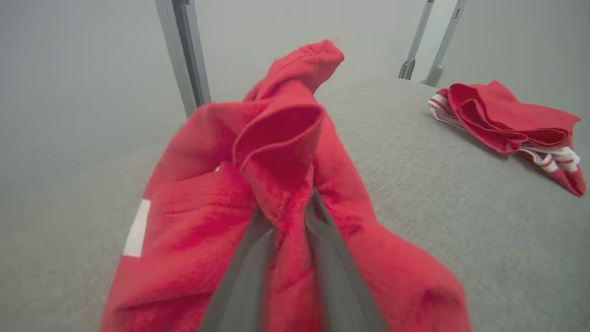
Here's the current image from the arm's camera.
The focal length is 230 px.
- Please tell me the depth of the surface at (474,178) as seen from the camera.
a) 13.2 cm b) 34.6 cm c) 8.2 cm d) 21.4 cm
- d) 21.4 cm
- From where this photo was taken, how far away is the surface at (223,86)?
a) 22.0 cm b) 35.1 cm c) 89.3 cm d) 56.0 cm
- d) 56.0 cm
- Estimate the distance that separates the surface at (433,189) and the surface at (474,178).
a) 11.3 cm b) 23.2 cm c) 2.7 cm d) 5.5 cm
- d) 5.5 cm
- Measured from the camera, is the surface at (81,281) farther than the surface at (433,189)?
a) Yes b) No
- b) No
- Which is nearest the camera out of the surface at (540,312) and the surface at (120,50)?
a) the surface at (540,312) b) the surface at (120,50)
- a) the surface at (540,312)
- In this picture, how far from the camera is the surface at (75,289)?
a) 12.5 cm b) 22.4 cm
- a) 12.5 cm
